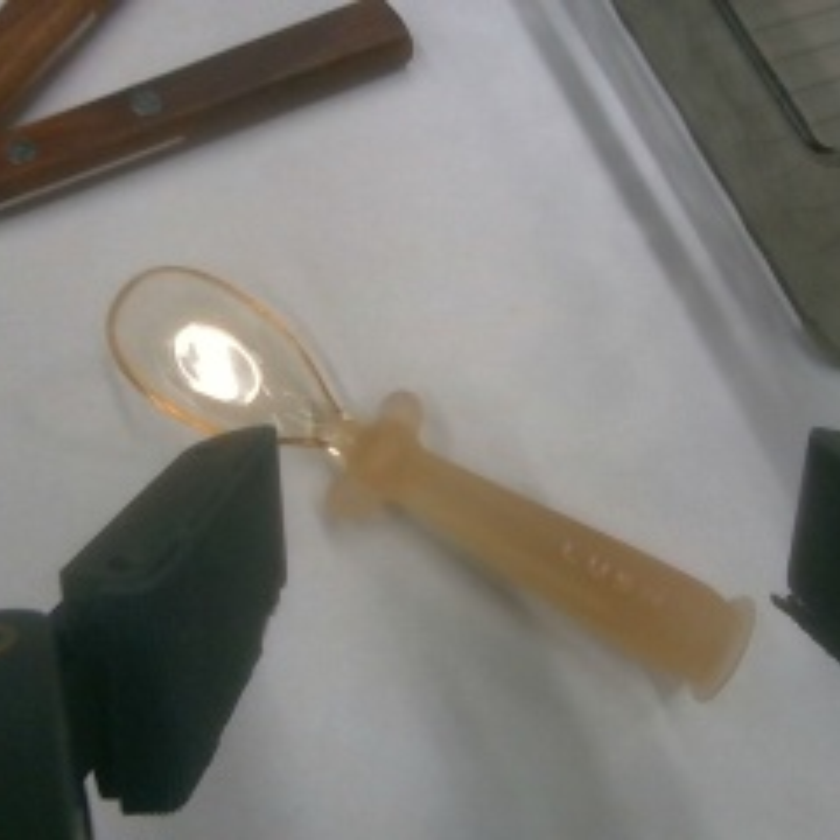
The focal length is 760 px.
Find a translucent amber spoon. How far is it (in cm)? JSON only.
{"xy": [215, 358], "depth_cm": 15.6}
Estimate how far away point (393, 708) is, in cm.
14.1
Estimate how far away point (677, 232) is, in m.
0.178
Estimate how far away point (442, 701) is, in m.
0.142
